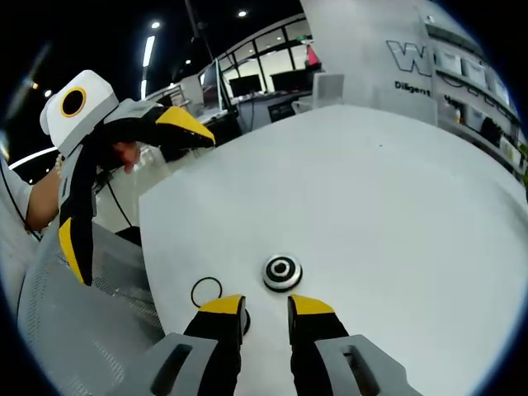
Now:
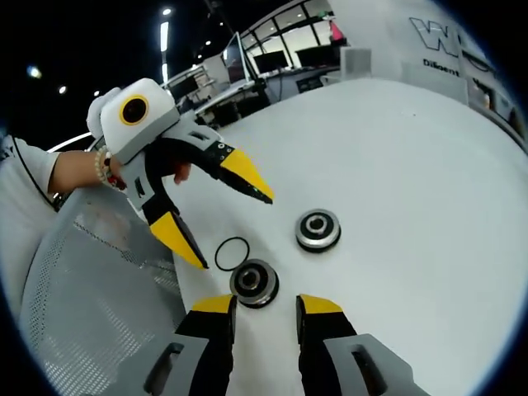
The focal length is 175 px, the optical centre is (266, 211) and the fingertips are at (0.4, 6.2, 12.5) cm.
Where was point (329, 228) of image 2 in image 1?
[291, 271]
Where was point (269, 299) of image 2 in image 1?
[243, 333]
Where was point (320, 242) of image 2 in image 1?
[284, 283]
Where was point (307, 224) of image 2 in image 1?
[272, 268]
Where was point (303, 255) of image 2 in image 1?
[270, 294]
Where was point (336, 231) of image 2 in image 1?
[298, 273]
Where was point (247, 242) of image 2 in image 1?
[219, 283]
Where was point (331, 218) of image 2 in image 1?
[293, 262]
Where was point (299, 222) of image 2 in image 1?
[265, 265]
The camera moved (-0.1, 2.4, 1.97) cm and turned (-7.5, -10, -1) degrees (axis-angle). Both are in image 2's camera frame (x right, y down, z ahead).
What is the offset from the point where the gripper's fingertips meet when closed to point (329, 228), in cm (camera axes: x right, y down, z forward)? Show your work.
Same point in image 1: (291, 271)
Lens distortion: too large to triangulate
Estimated depth ~ 14.6 cm
Right of the camera ~ 5.6 cm
Down from the camera ~ 1.5 cm
Offset = (right, down, depth) - fingertips = (5.6, 1.5, 14.6) - (0.4, 6.2, 12.5) = (5.2, -4.7, 2.1) cm
Is that point where the fingertips would close? no
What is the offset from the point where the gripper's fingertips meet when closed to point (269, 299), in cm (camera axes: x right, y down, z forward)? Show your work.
Same point in image 1: (243, 333)
Lens distortion: too large to triangulate
Estimated depth ~ 12.9 cm
Right of the camera ~ 0.2 cm
Down from the camera ~ 7.1 cm
Offset = (right, down, depth) - fingertips = (0.2, 7.1, 12.9) - (0.4, 6.2, 12.5) = (-0.2, 0.9, 0.4) cm
Is that point where the fingertips would close? yes
